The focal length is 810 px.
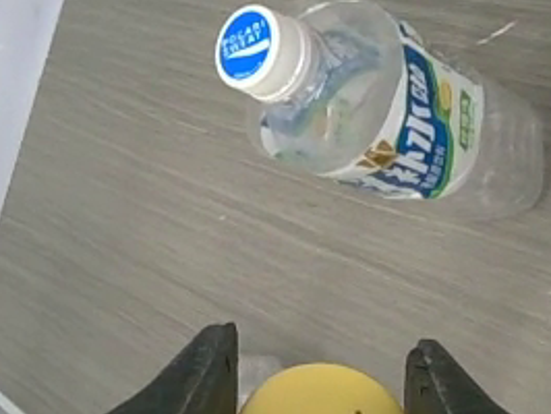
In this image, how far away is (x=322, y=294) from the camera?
1.618 ft

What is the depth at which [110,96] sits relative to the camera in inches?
26.18

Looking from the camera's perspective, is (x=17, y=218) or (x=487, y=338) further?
(x=17, y=218)

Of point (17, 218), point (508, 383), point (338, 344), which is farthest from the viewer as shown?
point (17, 218)

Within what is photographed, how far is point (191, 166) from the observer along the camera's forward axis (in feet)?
1.933

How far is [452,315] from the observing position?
43.3cm

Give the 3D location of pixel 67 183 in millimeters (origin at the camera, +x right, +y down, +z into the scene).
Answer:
(-170, -19, 685)

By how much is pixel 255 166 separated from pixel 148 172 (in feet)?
0.358

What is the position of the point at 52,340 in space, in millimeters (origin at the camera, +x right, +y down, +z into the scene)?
(-179, 109, 665)

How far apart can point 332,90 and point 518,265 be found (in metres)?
0.175

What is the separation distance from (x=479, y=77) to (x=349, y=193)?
5.80 inches

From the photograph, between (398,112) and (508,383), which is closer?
(398,112)

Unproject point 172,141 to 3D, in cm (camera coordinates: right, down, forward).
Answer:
(-7.4, -4.7, 60.7)

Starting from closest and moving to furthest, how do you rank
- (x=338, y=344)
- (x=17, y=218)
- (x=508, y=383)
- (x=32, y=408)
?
(x=508, y=383) → (x=338, y=344) → (x=32, y=408) → (x=17, y=218)

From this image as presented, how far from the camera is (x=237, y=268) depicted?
544 mm

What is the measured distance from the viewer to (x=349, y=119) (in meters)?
0.300

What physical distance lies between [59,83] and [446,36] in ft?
1.233

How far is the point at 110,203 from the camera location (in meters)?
0.642

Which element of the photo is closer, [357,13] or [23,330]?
[357,13]

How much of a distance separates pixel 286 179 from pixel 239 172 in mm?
44

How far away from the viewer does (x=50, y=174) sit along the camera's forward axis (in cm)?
70.3

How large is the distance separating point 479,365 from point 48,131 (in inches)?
17.62

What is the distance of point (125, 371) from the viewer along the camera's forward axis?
60.0 centimetres
